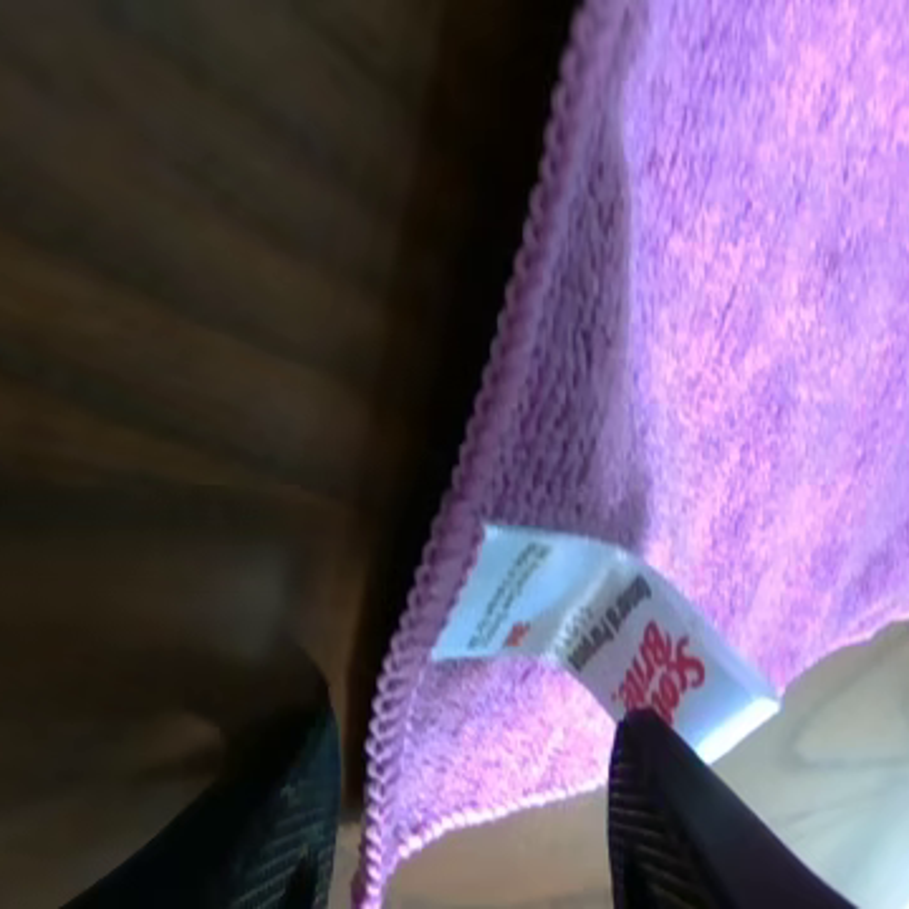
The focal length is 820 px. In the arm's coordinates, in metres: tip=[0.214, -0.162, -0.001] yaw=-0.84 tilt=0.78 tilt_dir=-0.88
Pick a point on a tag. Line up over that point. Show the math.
Tag: at (566, 604)
Going straight down, the gripper lands at: (423, 715)
Error right in the image ≈ 0.021 m
Error up in the image ≈ 0.008 m
Image right, in the arm's axes = (cos(yaw), sin(yaw)) = (cos(-0.84), sin(-0.84)) = (0.667, -0.745)
Image up, in the arm's axes = (-sin(yaw), cos(yaw)) = (0.745, 0.667)
Move = error right × image right + error up × image up = 0.021 × (0.667, -0.745) + 0.008 × (0.745, 0.667) = (0.020, -0.010) m
Goal = tip + move = (0.214, -0.162) + (0.020, -0.010) = (0.234, -0.172) m
Length of the move = √(0.020² + (-0.010)²) = 0.022 m
Lined up to begin with (within 0.02 m)? 0.022 ≥ 0.02, so no
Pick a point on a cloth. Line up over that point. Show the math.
Cloth: at (852, 175)
Going straight down, the gripper lands at: (423, 715)
Error right in the image ≈ 0.088 m
Error up in the image ≈ 0.055 m
Image right, in the arm's axes = (cos(yaw), sin(yaw)) = (cos(-0.84), sin(-0.84)) = (0.667, -0.745)
Image up, in the arm's axes = (-sin(yaw), cos(yaw)) = (0.745, 0.667)
Move = error right × image right + error up × image up = 0.088 × (0.667, -0.745) + 0.055 × (0.745, 0.667) = (0.100, -0.029) m
Goal = tip + move = (0.214, -0.162) + (0.100, -0.029) = (0.314, -0.191) m
Length of the move = √(0.100² + (-0.029)²) = 0.104 m
Lined up to begin with (within 0.02 m)? 0.104 ≥ 0.02, so no
